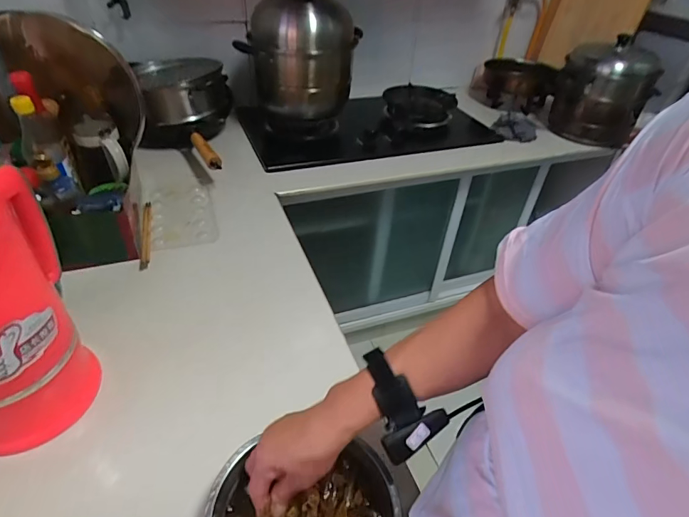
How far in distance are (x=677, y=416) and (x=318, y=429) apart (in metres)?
0.295

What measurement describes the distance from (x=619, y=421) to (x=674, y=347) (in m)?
0.047

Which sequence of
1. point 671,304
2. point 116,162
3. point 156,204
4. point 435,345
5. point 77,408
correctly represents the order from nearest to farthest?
point 671,304 → point 435,345 → point 77,408 → point 116,162 → point 156,204

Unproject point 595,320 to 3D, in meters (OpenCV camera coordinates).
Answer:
(0.149, 0.037, 0.251)

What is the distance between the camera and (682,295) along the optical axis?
0.655 ft

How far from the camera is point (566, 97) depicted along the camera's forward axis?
4.274 feet

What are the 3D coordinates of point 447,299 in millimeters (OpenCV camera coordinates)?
(385, 153, 1578)

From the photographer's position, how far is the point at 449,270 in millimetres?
1540

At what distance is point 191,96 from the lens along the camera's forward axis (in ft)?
3.314

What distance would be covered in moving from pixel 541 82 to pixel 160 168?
122.4cm

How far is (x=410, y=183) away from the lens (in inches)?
45.53

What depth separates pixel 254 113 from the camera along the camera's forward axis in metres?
1.163

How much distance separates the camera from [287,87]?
3.411 feet

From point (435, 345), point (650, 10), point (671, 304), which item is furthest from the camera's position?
point (650, 10)

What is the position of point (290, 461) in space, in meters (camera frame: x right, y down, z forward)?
(-0.052, 0.192, 0.400)

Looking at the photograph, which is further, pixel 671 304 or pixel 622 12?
pixel 622 12

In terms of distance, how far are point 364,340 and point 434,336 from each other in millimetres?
1151

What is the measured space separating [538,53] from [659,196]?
164.2 centimetres

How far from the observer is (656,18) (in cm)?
133.9

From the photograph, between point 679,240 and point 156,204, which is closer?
point 679,240

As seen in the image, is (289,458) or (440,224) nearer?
(289,458)

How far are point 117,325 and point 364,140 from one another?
0.810 metres

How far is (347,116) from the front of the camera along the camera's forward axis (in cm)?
142.0
